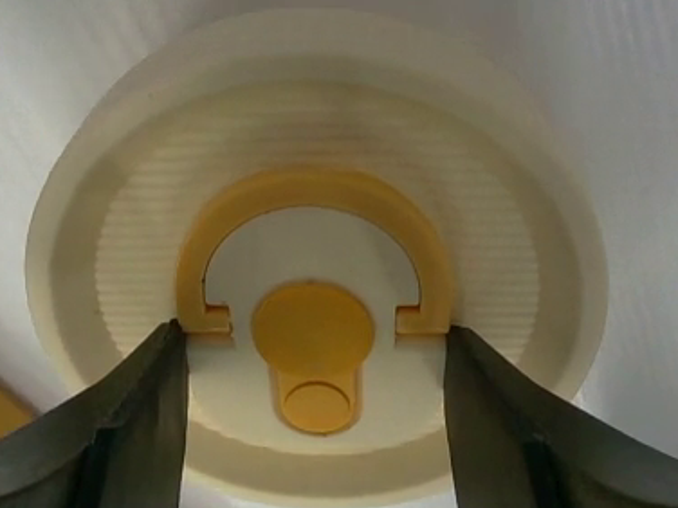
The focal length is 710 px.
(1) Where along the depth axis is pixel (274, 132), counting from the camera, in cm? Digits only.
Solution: 12.4
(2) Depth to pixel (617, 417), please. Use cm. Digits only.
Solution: 22.4
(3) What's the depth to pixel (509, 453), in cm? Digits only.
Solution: 9.4
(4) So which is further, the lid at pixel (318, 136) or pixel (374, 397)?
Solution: pixel (374, 397)
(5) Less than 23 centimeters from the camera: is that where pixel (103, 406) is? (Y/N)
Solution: Y
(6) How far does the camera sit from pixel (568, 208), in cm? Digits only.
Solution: 12.8
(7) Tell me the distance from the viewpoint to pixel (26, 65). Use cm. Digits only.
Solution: 17.1
